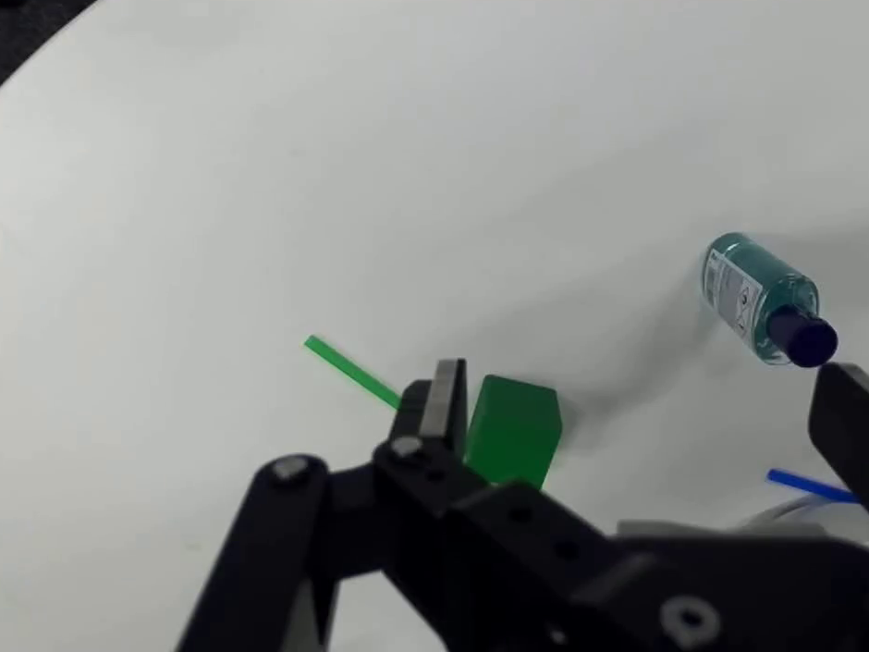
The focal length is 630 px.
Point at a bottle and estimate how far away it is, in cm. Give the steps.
Pixel: (761, 294)
Edges: (736, 333), (799, 272)
Size in pixels = sqrt((799 - 736)^2 + (333 - 272)^2) = 88 px
Actual size: about 4.6 cm
Depth = focal length * actual size / size in pixels = 630 * 4.6 / 88 = 32.9 cm
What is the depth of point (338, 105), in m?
0.354
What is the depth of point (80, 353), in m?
0.405
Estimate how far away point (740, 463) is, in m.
0.454
